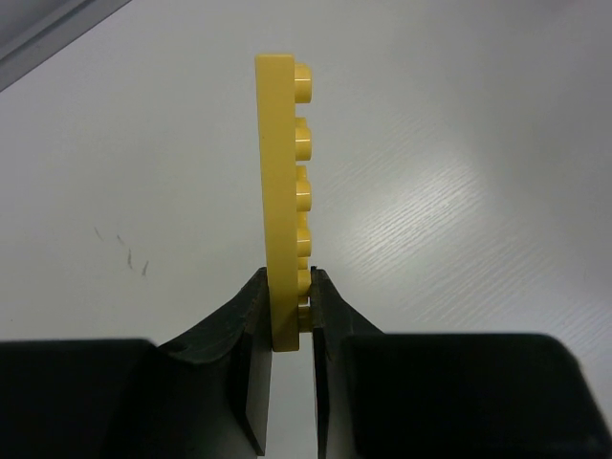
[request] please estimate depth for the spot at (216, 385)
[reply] The camera is 5.3 centimeters from the spot at (216, 385).
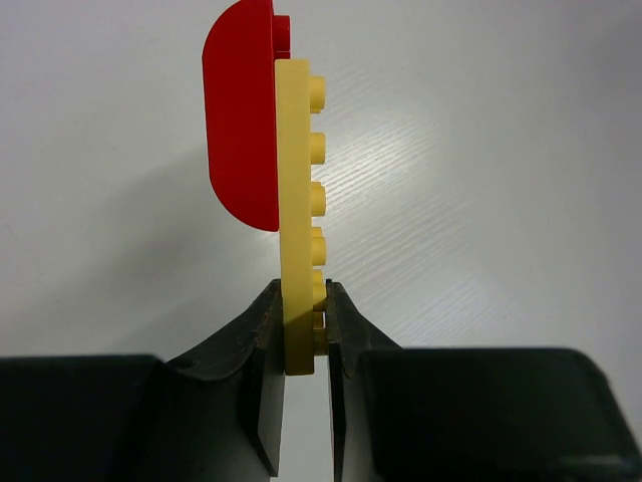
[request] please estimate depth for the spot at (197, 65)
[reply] The camera is 24.0 centimeters from the spot at (197, 65).
